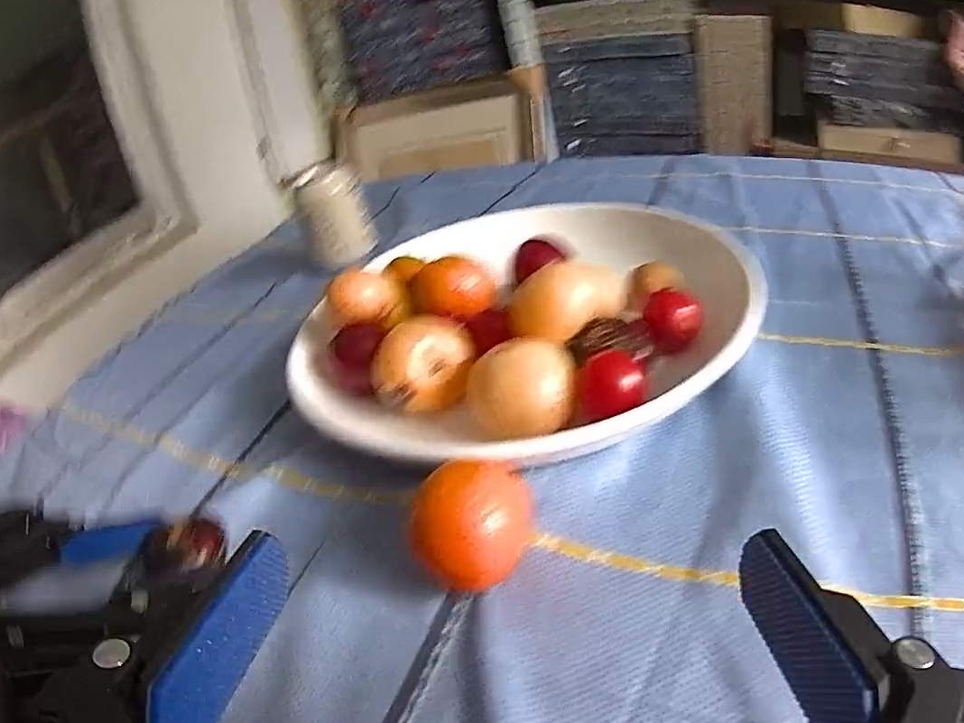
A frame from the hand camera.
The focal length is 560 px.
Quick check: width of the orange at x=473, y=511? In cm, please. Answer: 4.0
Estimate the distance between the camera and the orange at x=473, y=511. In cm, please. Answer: 17.2
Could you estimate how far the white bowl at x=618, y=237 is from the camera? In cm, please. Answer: 36.7
